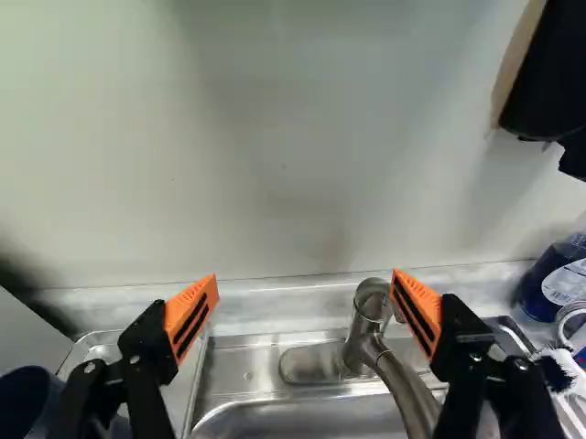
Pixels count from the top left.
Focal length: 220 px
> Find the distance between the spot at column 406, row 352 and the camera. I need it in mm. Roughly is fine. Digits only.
374
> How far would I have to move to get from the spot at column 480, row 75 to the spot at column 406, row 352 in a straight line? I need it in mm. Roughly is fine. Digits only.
401
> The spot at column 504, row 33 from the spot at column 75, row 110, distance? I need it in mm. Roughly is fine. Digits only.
427
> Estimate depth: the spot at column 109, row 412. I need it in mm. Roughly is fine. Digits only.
102
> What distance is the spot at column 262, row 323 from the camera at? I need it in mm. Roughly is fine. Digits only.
422
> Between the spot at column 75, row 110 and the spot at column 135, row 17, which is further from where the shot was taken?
spot at column 75, row 110
